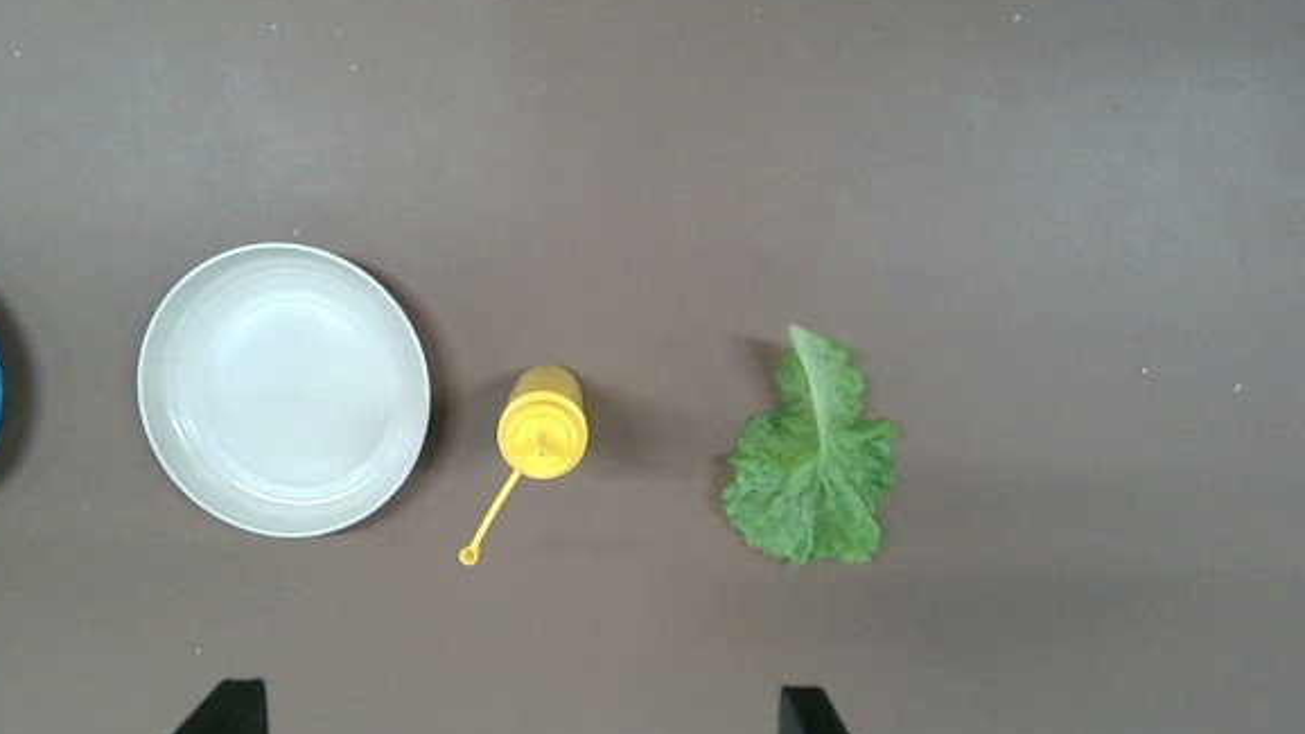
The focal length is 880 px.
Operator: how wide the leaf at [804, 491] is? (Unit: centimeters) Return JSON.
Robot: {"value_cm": 10.7}
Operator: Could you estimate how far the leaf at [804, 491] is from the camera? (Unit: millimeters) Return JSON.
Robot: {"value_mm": 587}
